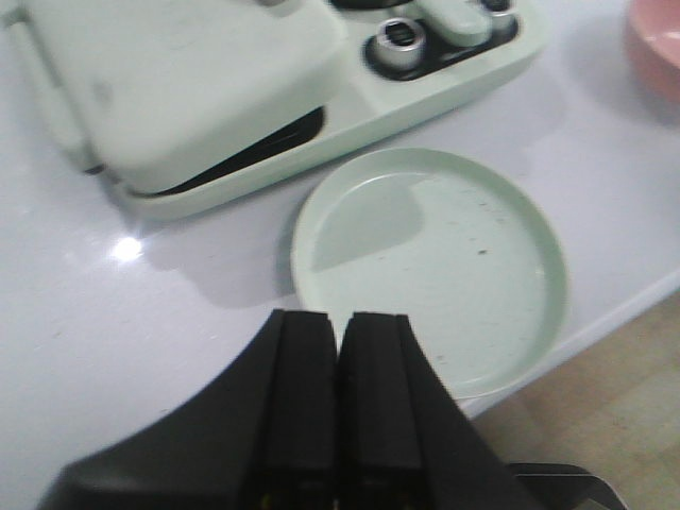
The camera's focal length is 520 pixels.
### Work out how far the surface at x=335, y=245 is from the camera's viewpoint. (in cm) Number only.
37.2

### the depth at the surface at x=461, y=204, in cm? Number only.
39.4

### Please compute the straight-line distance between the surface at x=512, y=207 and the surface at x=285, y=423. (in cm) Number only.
34.1

